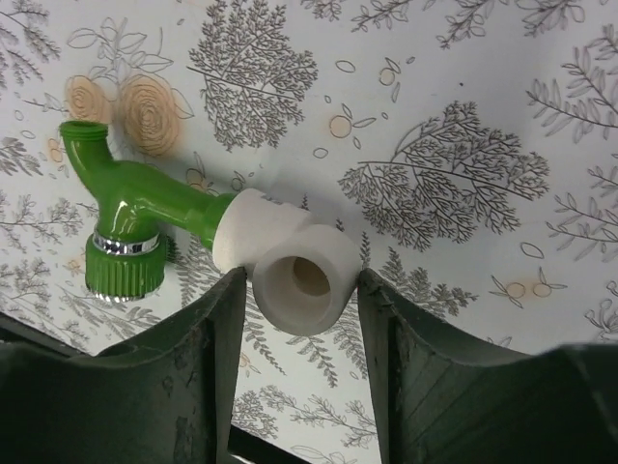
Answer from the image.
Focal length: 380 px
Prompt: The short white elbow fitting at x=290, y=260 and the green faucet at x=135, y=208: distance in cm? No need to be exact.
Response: 7

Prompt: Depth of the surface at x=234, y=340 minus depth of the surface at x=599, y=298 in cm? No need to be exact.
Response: -2

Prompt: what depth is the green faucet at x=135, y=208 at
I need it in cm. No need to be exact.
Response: 17

